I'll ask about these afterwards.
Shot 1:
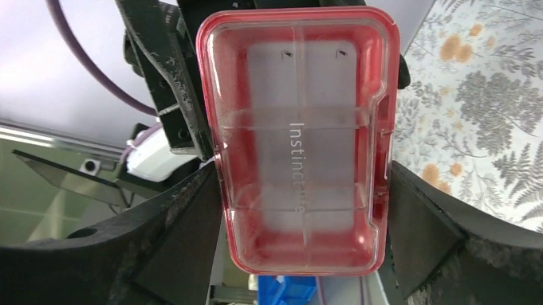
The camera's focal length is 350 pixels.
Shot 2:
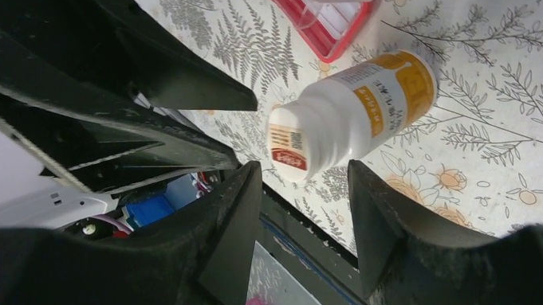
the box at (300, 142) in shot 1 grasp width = 6 cm
